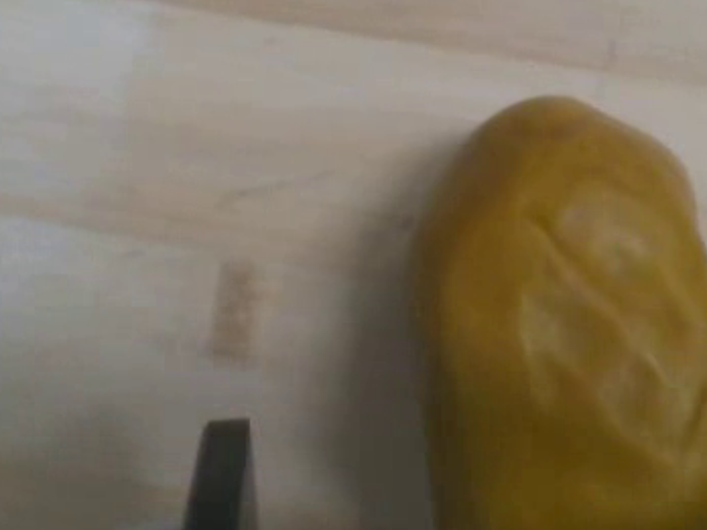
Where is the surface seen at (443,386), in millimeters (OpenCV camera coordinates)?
(14, 19, 195)

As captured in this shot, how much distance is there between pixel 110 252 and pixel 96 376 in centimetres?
2.5

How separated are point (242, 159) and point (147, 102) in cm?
2.3

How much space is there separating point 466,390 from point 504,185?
0.033 metres

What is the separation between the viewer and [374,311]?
24.2cm

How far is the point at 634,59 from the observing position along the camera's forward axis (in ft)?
0.792

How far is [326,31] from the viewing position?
0.244 metres

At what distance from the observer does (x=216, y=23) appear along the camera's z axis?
0.244 meters

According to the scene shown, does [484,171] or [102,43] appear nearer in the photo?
[484,171]

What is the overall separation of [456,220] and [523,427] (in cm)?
3.5

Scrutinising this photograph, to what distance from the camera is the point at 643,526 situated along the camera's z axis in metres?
0.183

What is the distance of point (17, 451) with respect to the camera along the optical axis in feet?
0.798

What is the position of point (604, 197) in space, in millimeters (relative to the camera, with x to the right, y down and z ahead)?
(39, -10, 192)

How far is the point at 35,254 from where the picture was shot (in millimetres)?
244

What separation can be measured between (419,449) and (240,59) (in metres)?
0.085

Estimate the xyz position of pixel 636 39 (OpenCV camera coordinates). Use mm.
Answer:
(55, -44, 242)

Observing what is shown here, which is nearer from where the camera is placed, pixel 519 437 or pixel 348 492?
pixel 519 437

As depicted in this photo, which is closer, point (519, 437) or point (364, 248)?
point (519, 437)

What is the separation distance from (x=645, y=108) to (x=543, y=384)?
78mm

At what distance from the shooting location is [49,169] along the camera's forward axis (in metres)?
0.245

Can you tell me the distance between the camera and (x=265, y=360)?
0.795 feet
